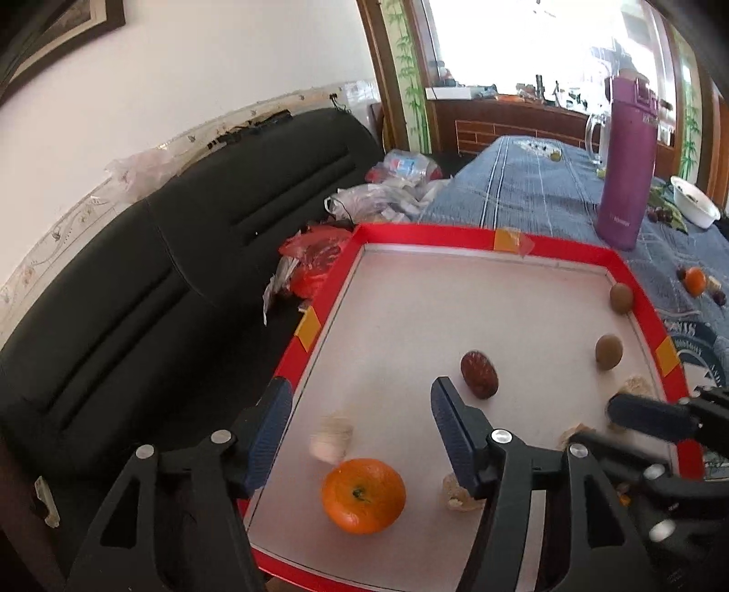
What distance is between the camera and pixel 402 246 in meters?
0.255

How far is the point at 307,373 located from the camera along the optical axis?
6.62 inches

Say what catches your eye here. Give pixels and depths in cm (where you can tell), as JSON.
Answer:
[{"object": "purple bottle", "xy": [626, 159]}, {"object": "dark red fruit", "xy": [478, 374], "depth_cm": 13.5}, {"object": "red-rimmed tray", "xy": [565, 252], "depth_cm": 20.6}, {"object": "white bowl", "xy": [695, 200]}, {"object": "black sofa", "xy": [159, 273], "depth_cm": 59.5}]

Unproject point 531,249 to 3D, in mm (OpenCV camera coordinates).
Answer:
(153, -53, 216)

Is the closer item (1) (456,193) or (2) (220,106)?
(1) (456,193)

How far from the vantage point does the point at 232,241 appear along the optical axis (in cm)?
72.9

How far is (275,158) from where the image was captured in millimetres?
830

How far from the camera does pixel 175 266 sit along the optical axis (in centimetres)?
62.3

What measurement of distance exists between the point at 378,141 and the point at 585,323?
1.667 m

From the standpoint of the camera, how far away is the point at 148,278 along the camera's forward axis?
57.3 cm

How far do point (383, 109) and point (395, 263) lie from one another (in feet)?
4.663

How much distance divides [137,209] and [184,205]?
0.477 ft

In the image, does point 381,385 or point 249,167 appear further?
point 249,167

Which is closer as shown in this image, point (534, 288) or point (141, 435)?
point (534, 288)

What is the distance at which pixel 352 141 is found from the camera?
41.38 inches

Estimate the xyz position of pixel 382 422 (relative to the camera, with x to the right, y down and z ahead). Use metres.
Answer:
(0.011, 0.061, 0.141)

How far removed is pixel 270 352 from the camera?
26.38 inches

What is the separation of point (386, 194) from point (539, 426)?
78.3cm
